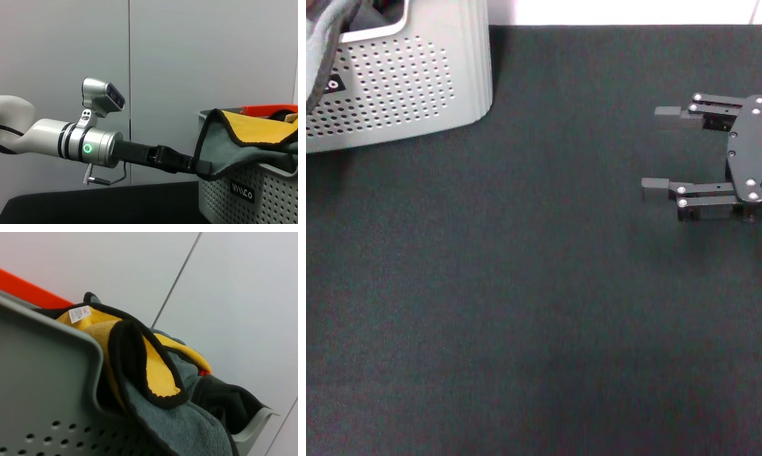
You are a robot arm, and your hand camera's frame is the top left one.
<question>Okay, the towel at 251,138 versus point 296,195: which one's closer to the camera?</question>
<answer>Looks like point 296,195.</answer>
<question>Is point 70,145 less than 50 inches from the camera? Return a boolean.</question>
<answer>true</answer>
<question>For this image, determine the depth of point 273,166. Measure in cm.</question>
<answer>Looks like 46.3 centimetres.</answer>
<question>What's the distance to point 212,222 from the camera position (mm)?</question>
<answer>It's 619 millimetres away.</answer>
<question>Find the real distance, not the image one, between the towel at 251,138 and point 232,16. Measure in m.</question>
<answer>About 0.371 metres apart.</answer>
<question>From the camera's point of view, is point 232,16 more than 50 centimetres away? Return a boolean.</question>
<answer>true</answer>
